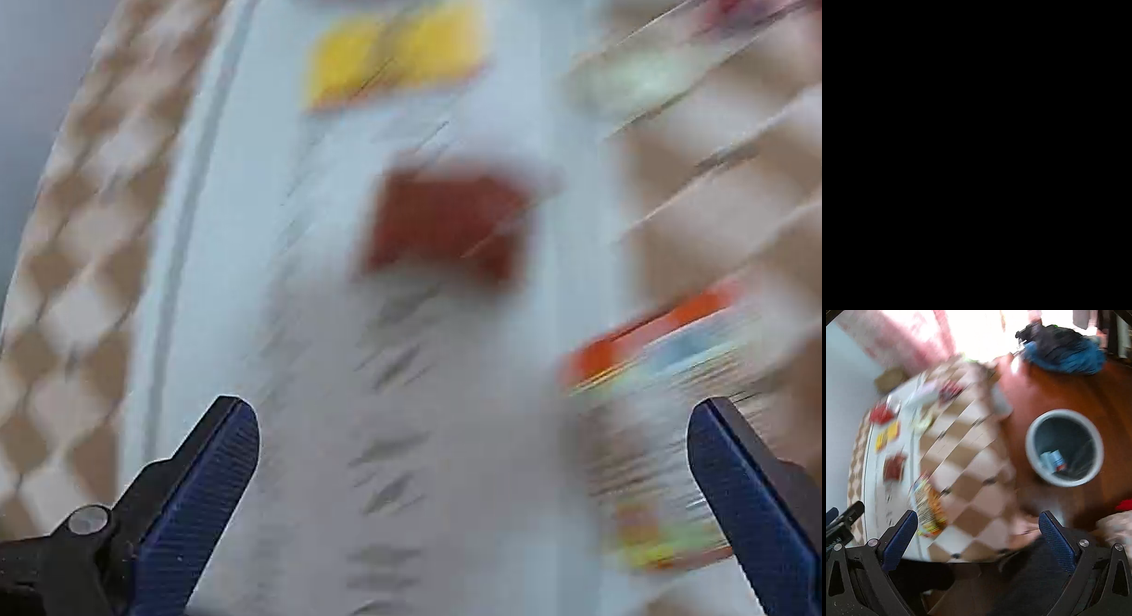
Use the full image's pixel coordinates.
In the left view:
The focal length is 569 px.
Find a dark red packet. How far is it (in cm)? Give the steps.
Location: (448, 228)
Edges: (374, 214), (525, 231)
Apparent size = √((525 − 374)² + (231 − 214)²) = 152 px
True size ≈ 7.9 cm
Depth = focal length × true size / apparent size = 569 × 7.9 / 152 = 29.6 cm
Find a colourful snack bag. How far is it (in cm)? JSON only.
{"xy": [661, 429], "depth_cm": 21.8}
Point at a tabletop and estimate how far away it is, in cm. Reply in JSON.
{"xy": [278, 401], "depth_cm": 26.2}
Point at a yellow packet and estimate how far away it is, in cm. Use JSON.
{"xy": [395, 53], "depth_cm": 33.5}
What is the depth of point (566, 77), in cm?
31.4
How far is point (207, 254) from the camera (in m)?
0.300
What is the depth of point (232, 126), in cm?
33.5
